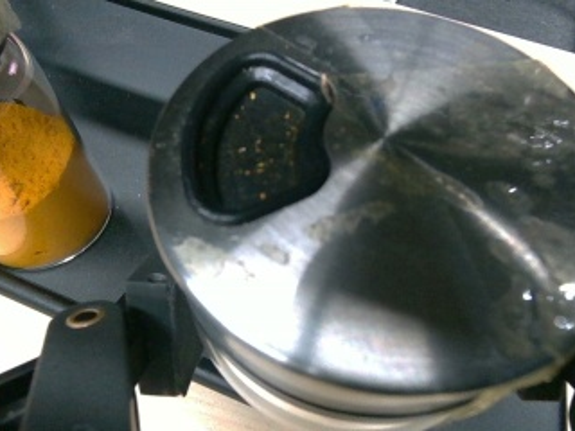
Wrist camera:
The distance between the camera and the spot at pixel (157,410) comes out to 18 centimetres.
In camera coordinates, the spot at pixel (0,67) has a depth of 11 centimetres.
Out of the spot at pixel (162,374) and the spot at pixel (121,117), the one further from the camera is the spot at pixel (121,117).
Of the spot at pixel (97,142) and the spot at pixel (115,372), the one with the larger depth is the spot at pixel (97,142).
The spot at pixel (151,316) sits 8 centimetres from the camera.
